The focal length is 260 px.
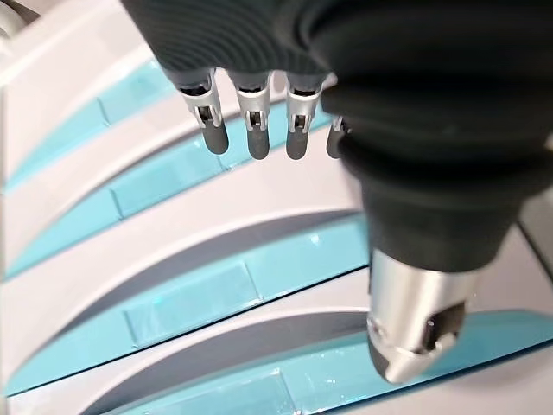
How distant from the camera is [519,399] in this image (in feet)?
0.391

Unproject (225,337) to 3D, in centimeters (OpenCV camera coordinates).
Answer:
(-2.8, 6.6, 16.2)

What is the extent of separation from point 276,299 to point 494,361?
108mm

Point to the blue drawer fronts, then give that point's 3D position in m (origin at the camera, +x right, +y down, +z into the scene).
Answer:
(189, 298), at (-0.054, 0.045, 0.174)

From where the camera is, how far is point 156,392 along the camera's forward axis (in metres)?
0.167

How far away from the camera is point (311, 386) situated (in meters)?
0.139

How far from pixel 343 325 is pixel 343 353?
0.013 meters

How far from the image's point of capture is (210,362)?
0.161 m

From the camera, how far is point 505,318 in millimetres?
125

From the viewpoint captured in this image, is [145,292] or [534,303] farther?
[145,292]

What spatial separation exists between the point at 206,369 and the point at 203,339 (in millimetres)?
17

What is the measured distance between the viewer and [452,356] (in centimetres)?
12.7

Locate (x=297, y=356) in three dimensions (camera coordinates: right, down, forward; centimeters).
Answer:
(1.4, 6.8, 14.3)

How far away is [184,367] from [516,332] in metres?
0.177

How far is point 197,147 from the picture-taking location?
206 mm

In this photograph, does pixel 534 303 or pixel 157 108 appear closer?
pixel 534 303

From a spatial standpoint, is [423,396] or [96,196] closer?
[423,396]

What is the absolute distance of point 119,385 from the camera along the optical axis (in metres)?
0.177
